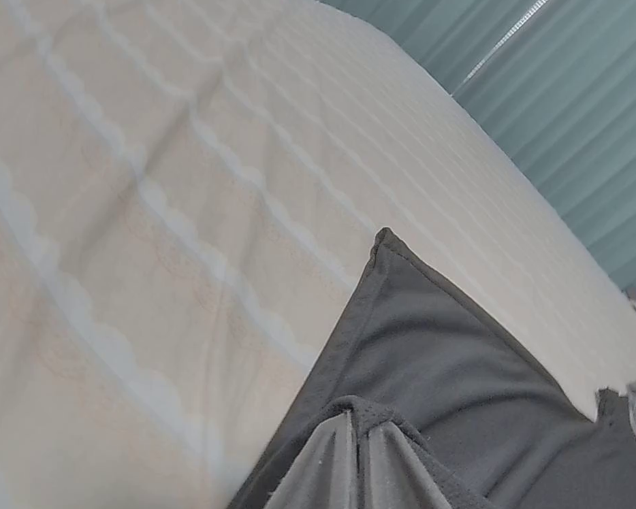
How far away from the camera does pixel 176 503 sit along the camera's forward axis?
12.3cm

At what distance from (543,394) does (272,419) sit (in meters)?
0.267

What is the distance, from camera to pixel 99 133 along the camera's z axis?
0.201 meters

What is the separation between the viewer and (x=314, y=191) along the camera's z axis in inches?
11.87

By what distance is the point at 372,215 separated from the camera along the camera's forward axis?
1.093 feet

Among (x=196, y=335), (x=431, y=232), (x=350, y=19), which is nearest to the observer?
(x=196, y=335)

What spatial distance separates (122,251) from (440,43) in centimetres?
170.0

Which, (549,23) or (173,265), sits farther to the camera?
(549,23)

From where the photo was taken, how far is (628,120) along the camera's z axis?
1.110 meters

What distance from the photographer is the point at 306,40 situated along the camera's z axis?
1.801ft

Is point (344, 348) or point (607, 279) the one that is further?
point (607, 279)

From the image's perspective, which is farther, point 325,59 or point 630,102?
point 630,102

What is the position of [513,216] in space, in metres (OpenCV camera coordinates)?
(0.399, -0.077, 0.658)

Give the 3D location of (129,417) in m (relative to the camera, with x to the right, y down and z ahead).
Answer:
(-0.080, 0.068, 0.133)

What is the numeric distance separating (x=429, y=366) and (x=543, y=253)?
577mm

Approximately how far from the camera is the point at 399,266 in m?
0.297

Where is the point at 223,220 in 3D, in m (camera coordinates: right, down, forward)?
(-0.061, -0.021, 0.224)

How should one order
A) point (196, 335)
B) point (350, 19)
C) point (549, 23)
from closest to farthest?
point (196, 335), point (350, 19), point (549, 23)

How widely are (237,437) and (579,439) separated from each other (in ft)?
1.139

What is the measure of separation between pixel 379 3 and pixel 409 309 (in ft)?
5.730

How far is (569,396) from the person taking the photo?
1.167 ft

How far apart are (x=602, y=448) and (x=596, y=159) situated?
147.4 centimetres

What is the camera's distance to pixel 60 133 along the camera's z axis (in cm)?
18.3
